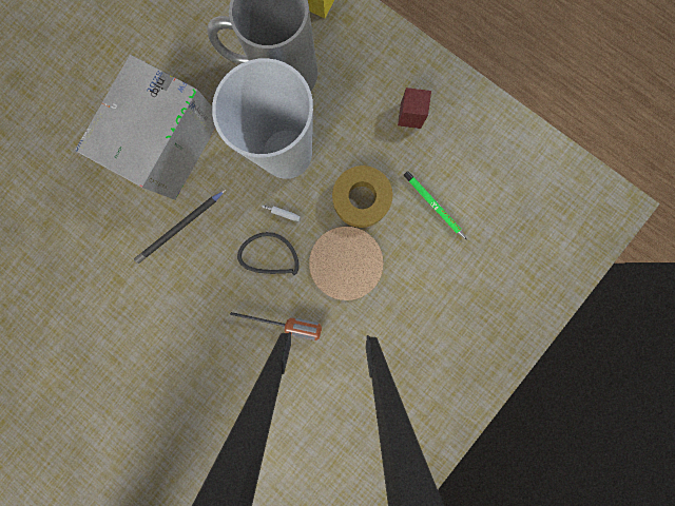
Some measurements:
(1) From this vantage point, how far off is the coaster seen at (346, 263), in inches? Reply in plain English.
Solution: The camera is separated from the coaster seen at (346, 263) by 12.5 in.
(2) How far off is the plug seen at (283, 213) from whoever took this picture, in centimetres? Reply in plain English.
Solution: Seen from the camera, the plug seen at (283, 213) lies at a depth of 31.7 cm.
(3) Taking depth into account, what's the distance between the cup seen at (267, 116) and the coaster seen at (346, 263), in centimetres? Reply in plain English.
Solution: The distance separating the cup seen at (267, 116) and the coaster seen at (346, 263) is roughly 18.8 cm.
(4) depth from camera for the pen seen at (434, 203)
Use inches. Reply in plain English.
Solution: In camera coordinates, the pen seen at (434, 203) has a depth of 12.3 in.
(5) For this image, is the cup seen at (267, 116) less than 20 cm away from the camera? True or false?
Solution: false
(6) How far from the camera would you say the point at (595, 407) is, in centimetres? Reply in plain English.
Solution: The camera is separated from the point at (595, 407) by 34.4 cm.
